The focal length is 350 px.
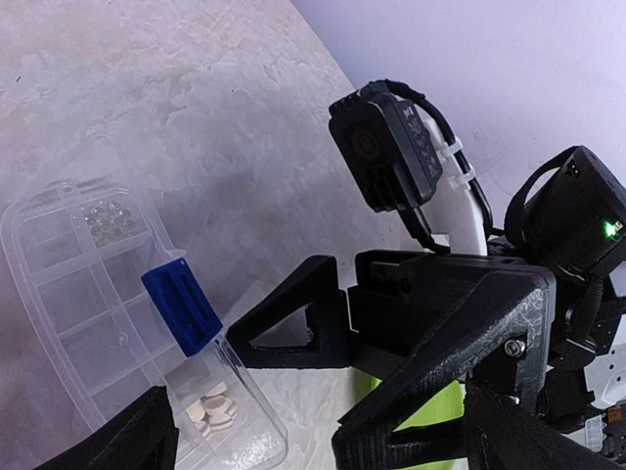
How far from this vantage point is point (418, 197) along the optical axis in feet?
0.442

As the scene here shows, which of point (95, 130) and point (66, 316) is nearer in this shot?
point (66, 316)

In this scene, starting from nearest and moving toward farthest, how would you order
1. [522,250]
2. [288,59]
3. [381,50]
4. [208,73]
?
[522,250] < [208,73] < [288,59] < [381,50]

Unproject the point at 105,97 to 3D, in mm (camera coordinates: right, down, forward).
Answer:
(-125, -83, 170)

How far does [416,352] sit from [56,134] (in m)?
0.191

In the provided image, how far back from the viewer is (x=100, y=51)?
0.175 m

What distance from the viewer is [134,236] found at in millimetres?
158

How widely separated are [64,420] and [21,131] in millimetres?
138

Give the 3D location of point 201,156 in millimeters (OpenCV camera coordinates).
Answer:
(-72, -51, 211)

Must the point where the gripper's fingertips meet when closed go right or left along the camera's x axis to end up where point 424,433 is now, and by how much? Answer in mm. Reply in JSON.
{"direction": "right", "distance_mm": 30}

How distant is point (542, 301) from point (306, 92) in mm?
317

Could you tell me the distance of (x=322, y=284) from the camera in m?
0.188

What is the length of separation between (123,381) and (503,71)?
0.542 meters

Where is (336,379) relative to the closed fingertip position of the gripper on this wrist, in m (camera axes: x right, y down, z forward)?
(0.014, 0.046, 0.125)

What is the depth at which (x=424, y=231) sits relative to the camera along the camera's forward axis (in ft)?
0.503

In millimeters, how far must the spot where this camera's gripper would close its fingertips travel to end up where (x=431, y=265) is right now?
76

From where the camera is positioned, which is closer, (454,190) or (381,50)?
(454,190)

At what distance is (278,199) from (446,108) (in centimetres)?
35.7

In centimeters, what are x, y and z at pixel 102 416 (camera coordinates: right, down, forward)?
(-9.0, 7.7, 11.3)

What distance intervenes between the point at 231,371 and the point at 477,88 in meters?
0.482

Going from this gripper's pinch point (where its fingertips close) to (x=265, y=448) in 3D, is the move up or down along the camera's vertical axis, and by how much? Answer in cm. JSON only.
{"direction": "down", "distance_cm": 6.4}

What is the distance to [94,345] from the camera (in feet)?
0.408

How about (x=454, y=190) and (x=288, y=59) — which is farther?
(x=288, y=59)

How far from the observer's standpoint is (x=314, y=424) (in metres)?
0.191

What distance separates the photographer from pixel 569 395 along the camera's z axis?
310mm

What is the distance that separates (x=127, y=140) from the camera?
174 mm

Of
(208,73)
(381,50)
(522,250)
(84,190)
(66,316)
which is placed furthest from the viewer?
(381,50)
